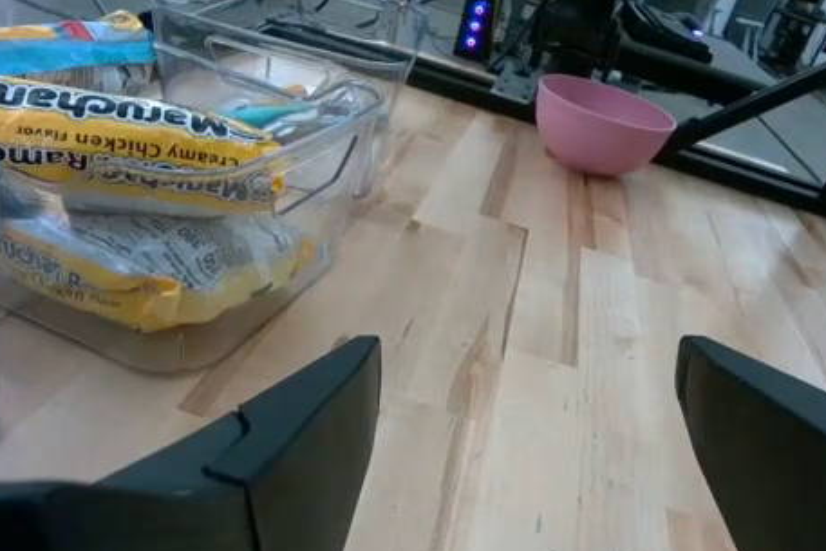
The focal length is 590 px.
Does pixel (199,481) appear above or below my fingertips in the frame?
In the frame, pixel (199,481) is below the fingertips.

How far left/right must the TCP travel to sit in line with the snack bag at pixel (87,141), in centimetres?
Just about 15.7 centimetres to the left.

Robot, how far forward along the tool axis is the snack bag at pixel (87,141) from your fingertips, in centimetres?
Approx. 12.1 centimetres.

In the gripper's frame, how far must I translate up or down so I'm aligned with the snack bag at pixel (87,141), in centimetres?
It's 2.2 centimetres up.

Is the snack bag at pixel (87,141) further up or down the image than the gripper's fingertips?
In the image, the snack bag at pixel (87,141) appears further up.

